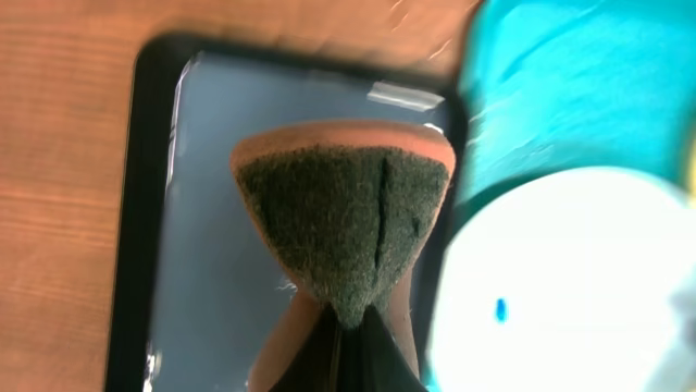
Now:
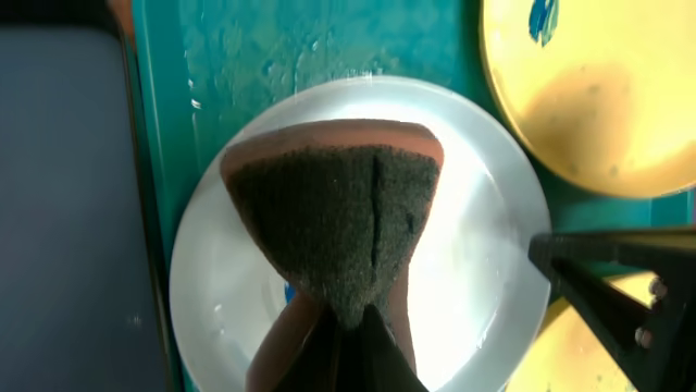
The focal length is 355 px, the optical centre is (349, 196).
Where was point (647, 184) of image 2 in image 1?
out of view
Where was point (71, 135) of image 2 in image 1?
hidden
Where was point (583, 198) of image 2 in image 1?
out of view
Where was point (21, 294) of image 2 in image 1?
hidden
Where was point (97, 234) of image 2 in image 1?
hidden
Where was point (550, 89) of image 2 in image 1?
out of view
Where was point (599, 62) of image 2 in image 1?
out of view
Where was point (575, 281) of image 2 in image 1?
out of view
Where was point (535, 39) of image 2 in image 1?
out of view
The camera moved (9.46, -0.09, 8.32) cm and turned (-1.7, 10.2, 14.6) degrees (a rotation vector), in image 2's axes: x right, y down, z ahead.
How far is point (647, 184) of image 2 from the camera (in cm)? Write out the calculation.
Same point in image 1: out of view, so can't triangulate
Depth ≈ 20.1 cm
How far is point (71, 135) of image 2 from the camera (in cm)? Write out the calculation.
Same point in image 1: hidden, so can't triangulate
Depth ≈ 15.0 cm
